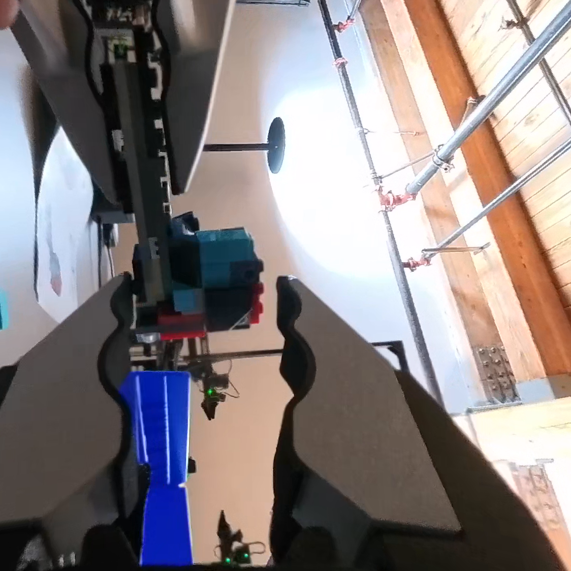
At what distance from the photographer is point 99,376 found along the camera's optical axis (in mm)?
82

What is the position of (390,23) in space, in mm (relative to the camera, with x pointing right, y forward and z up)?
(857, 4094, 2291)

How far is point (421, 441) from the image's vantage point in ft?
0.266

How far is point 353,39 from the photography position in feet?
14.550

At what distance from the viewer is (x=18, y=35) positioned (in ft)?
0.360

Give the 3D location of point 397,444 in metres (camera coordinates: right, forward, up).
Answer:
(0.020, 0.079, -0.030)

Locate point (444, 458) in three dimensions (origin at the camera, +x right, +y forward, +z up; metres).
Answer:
(0.027, 0.078, -0.032)

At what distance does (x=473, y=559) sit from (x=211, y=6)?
13.8 cm

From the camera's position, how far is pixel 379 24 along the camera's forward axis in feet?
14.407

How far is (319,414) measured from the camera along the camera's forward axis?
0.083 metres

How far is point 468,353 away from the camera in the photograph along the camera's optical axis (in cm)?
317.3

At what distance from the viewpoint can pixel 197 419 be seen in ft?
8.289

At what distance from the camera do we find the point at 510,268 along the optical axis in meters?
2.963
